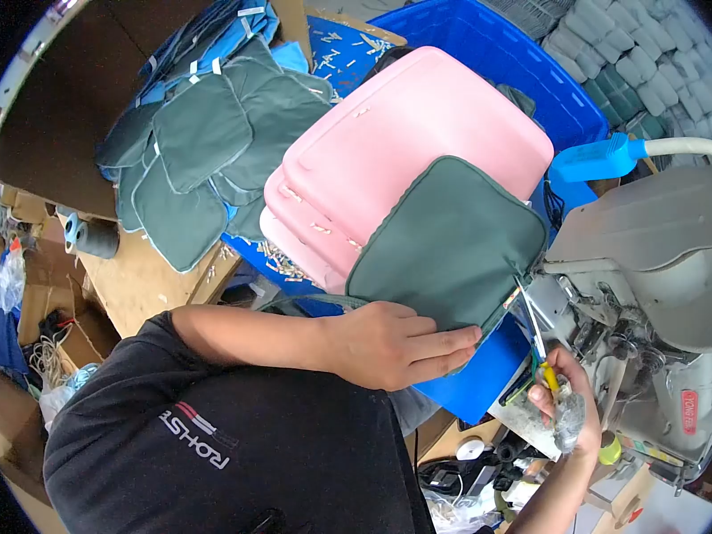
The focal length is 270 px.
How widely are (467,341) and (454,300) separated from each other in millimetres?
48

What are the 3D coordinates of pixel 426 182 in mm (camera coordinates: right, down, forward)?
(77, -94, 286)

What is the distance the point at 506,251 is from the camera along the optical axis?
258 mm

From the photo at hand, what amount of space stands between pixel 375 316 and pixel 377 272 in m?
0.07

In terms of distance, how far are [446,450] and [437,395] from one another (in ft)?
1.40

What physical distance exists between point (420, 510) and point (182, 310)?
1.244 feet

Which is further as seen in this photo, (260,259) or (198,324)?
(260,259)

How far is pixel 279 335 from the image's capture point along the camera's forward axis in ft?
0.85

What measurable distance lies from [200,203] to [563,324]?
1.877 ft

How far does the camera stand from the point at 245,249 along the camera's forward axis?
17.13 inches

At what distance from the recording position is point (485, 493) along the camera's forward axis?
2.032 ft

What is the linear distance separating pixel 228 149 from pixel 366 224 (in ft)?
0.89

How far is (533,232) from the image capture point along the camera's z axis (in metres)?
0.26

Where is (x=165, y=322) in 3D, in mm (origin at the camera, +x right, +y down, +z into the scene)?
(-225, 62, 261)

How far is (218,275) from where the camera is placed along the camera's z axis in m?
0.47

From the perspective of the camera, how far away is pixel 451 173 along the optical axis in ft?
0.94

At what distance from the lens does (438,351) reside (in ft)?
0.69

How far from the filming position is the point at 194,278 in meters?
0.45

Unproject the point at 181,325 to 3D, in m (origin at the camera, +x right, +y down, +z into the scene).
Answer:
(-0.202, 0.065, 0.264)
